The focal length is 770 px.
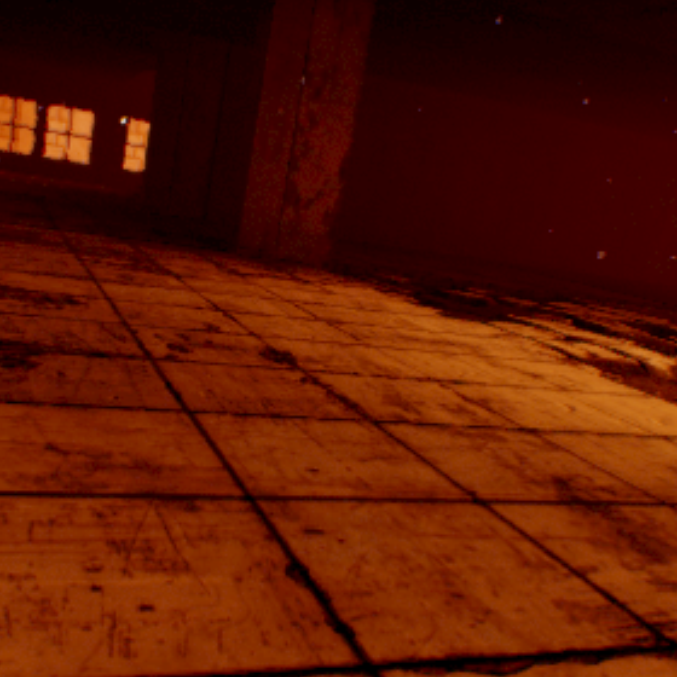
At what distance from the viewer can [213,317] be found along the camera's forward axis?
3542 mm

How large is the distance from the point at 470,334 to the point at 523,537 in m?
2.83

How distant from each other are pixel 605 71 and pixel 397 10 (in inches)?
120

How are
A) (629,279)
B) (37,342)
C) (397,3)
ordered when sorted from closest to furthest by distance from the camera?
(37,342) → (397,3) → (629,279)

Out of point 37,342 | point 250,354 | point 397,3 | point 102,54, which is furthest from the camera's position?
point 102,54

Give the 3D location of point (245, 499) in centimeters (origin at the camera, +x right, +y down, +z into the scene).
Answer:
(-19, 32, 157)

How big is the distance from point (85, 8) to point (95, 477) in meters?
10.3

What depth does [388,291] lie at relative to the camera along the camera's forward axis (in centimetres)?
685

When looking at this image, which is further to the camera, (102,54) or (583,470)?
(102,54)

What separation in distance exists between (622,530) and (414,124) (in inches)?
465

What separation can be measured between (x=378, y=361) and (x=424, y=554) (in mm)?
1766

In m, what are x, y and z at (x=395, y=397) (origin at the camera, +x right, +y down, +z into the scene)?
(0.18, 0.19, 2.65)

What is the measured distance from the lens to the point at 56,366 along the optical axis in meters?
2.26

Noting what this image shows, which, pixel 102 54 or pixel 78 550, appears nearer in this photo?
pixel 78 550

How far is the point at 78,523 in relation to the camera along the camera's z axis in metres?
1.32

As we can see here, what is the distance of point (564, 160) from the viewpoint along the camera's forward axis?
562 inches

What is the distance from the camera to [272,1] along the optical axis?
666cm

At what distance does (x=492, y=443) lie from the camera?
2314 mm

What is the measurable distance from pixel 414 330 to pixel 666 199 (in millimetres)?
12842

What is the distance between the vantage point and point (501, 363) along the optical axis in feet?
12.1

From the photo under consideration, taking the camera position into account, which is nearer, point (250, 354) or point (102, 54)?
point (250, 354)

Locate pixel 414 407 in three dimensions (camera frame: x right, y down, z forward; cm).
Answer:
(24, 22, 257)

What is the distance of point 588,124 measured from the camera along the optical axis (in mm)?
14306
